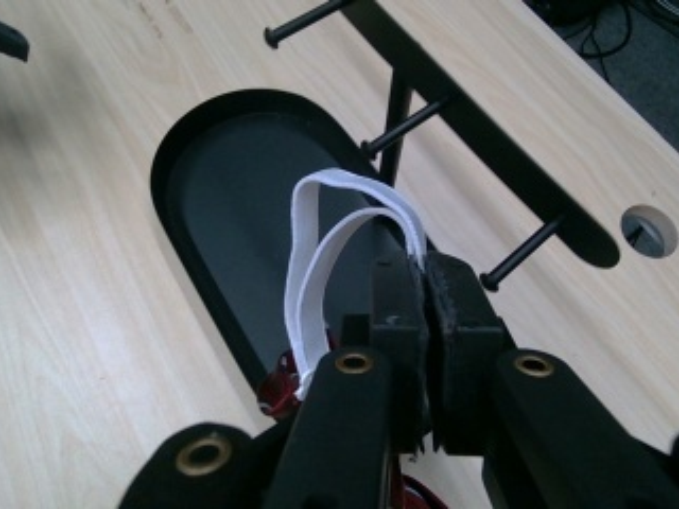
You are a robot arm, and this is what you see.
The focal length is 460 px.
Q1. Distance of the point at (149, 238) relative to the point at (450, 196)? Measure in millimeters. No need to be exact.
A1. 241 millimeters

Q2. What's the camera's distance to the point at (155, 374)? Measure in millimeters. No need to be exact.
A2. 325 millimeters

Q3. What's the depth to the point at (20, 348)? Measure in millimeters. No need to be exact.
A3. 332 millimeters

Q4. Say whether the point at (631, 134) is located less than 300 millimeters from the camera that shot this.
A4. nope

Q5. Tell me the distance between the camera and the point at (119, 304). Measure in millimeters. No need to be exact.
A5. 344 millimeters

Q6. Along the viewing direction, how far away is the point at (465, 56)? Measure in millimeters. No need to be exact.
A6. 439 millimeters

Q7. Report the depth value at the point at (450, 196). Measure in millimeters. No need to be exact.
A7. 378 millimeters

